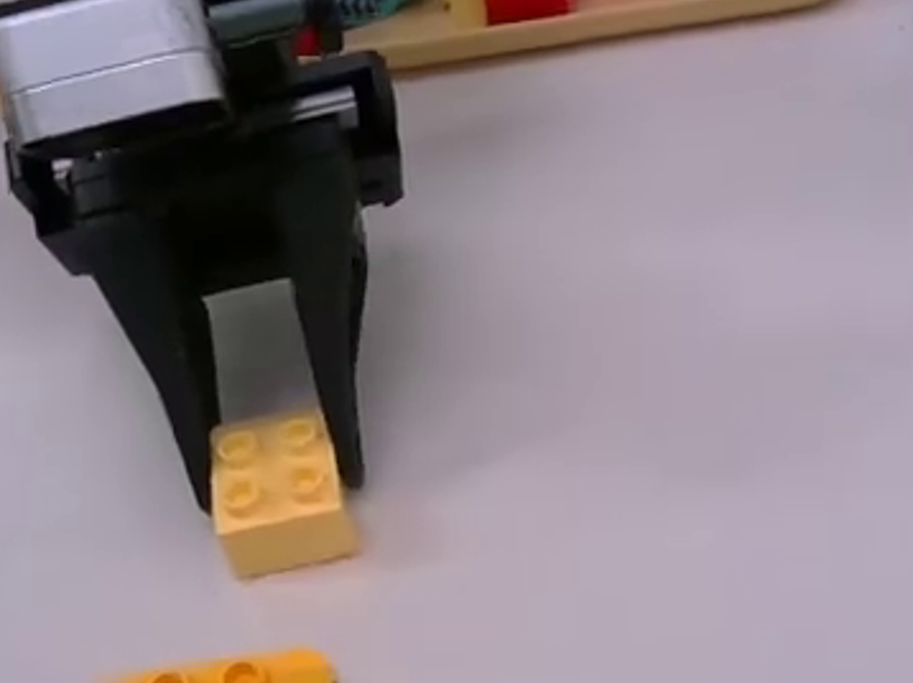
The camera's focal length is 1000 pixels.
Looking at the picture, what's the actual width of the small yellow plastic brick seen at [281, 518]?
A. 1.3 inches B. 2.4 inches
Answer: A
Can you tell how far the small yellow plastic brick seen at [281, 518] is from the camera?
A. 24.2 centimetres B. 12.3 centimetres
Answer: A
